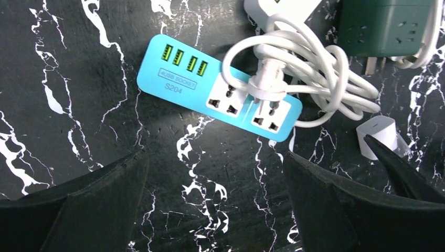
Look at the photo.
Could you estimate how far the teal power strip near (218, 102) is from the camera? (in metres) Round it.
0.21 metres.

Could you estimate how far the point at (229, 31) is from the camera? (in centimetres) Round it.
22 centimetres.

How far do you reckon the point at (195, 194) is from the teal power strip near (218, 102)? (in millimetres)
121 millimetres.

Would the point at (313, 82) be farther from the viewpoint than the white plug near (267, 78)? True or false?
True.

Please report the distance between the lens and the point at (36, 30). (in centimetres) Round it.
18 centimetres.

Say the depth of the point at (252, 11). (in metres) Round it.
0.21 metres.

